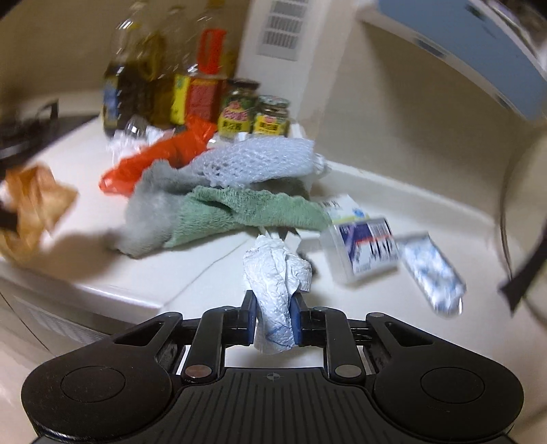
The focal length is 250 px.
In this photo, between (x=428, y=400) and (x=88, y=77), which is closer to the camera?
(x=428, y=400)

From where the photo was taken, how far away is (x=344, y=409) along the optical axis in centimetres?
4.3

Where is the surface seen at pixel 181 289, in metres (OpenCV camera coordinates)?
(-0.075, 0.045, 0.199)

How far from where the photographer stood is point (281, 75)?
45.2 cm

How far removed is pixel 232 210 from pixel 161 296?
10.6 cm

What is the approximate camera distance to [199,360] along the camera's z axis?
2.40 inches

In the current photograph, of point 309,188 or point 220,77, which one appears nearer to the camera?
point 309,188

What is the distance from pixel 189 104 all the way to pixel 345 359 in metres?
0.50

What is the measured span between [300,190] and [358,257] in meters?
0.09

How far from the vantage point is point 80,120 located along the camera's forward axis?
469mm

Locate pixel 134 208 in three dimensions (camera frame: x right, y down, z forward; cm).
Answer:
(-14.1, -2.7, 23.5)

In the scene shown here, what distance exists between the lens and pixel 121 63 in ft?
1.07

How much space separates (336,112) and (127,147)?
27.5 centimetres

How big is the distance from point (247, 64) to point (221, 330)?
20.57 inches

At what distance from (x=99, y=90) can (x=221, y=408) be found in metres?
0.85

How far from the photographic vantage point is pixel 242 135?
0.42 m

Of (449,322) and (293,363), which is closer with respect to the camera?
(293,363)

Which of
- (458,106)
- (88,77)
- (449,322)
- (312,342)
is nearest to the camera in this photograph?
(312,342)

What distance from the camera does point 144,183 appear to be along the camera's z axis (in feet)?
0.80

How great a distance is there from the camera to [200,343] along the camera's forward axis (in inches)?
2.76

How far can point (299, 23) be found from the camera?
0.38 meters

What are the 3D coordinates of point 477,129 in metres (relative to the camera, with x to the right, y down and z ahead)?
(0.325, -0.167, 0.281)

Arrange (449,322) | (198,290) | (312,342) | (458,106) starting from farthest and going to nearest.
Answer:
1. (458,106)
2. (449,322)
3. (198,290)
4. (312,342)
